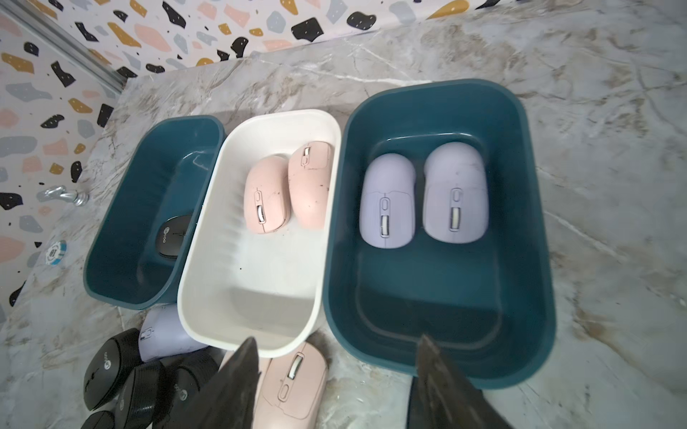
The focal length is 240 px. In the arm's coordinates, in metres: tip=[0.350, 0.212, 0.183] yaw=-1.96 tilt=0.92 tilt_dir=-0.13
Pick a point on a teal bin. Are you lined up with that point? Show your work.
Teal bin: at (471, 294)
Going straight down, the gripper lands at: (389, 338)
Offset right in the image ≈ 0.078 m
Offset up in the image ≈ 0.036 m
Image right, in the arm's axes = (cos(yaw), sin(yaw)) = (cos(-1.96), sin(-1.96)) = (-0.379, -0.925)
Image up, in the arm's axes = (-sin(yaw), cos(yaw)) = (0.925, -0.379)
Move = offset right · image right + offset up · image up = 0.078 · (-0.379, -0.925) + 0.036 · (0.925, -0.379) = (0.004, -0.086) m
New position = tip + move = (0.350, 0.212) + (0.004, -0.086) = (0.354, 0.126) m
Length of the move = √(0.004² + (-0.086)²) = 0.086 m
Lined up (within 0.02 m)? 0.086 ≥ 0.02, so no
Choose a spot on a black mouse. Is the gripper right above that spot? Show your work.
Black mouse: at (173, 230)
Going straight down, the gripper lands at: (389, 338)
Offset right in the image ≈ -0.279 m
Offset up in the image ≈ 0.120 m
Image right, in the arm's axes = (cos(yaw), sin(yaw)) = (cos(-1.96), sin(-1.96)) = (-0.379, -0.925)
Image up, in the arm's axes = (-sin(yaw), cos(yaw)) = (0.925, -0.379)
Move = offset right · image right + offset up · image up = -0.279 · (-0.379, -0.925) + 0.120 · (0.925, -0.379) = (0.217, 0.213) m
New position = tip + move = (0.350, 0.212) + (0.217, 0.213) = (0.567, 0.425) m
Length of the move = √(0.217² + 0.213²) = 0.304 m
Lined up (within 0.02 m)? 0.304 ≥ 0.02, so no
